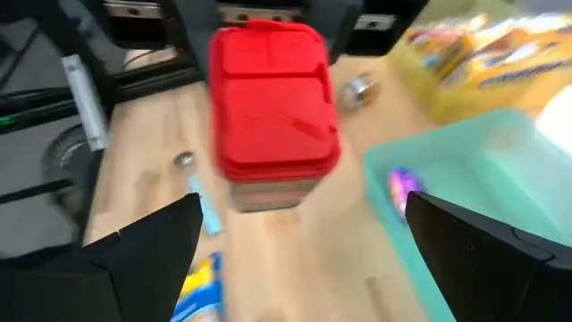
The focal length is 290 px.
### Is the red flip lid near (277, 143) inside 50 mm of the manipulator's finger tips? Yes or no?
yes

